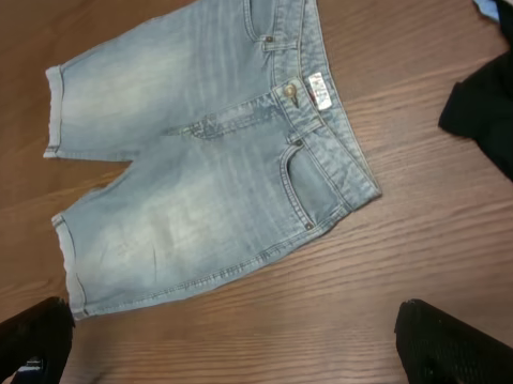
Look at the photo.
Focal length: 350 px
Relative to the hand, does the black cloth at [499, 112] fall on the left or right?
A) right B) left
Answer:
A)
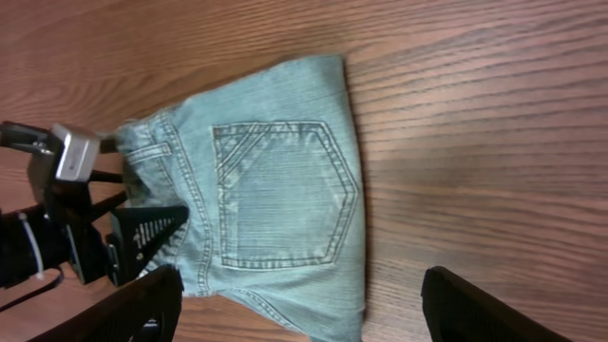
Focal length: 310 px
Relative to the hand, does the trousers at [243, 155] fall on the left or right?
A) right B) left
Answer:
B)
